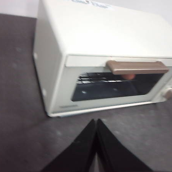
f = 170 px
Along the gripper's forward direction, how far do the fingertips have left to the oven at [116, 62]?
19.9 centimetres

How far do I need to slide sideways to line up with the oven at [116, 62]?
Right by 3.5 centimetres

